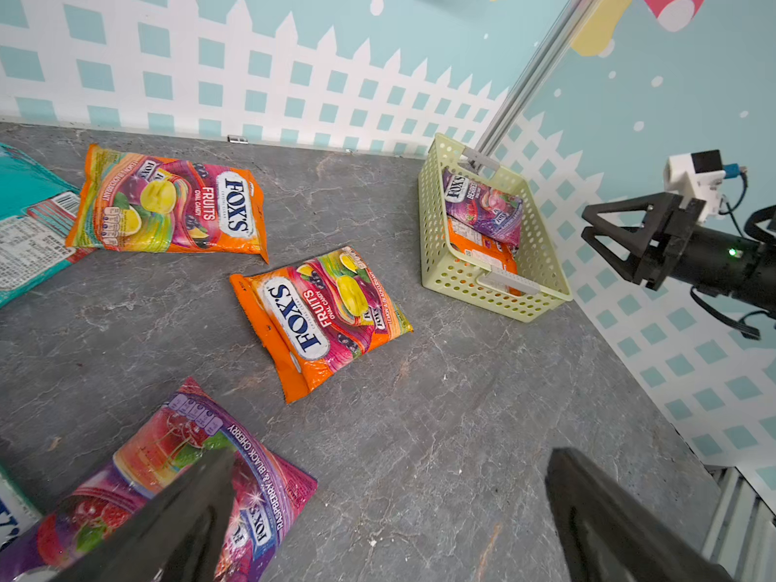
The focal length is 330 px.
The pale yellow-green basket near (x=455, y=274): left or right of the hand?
From what I can see, right.

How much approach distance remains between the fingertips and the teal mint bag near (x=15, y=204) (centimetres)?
Approx. 21.6 cm.

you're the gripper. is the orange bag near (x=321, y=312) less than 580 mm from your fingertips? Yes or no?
Yes

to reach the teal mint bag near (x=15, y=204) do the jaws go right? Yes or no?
No

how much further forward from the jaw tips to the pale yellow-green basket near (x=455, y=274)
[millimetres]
I'd say 333 mm.

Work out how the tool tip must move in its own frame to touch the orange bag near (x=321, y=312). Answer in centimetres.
The gripper should go 7.0 cm left, 9.7 cm down and 24.1 cm forward.

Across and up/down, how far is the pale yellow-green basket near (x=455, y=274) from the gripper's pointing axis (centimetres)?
Move 9.2 cm right and 9.7 cm down.

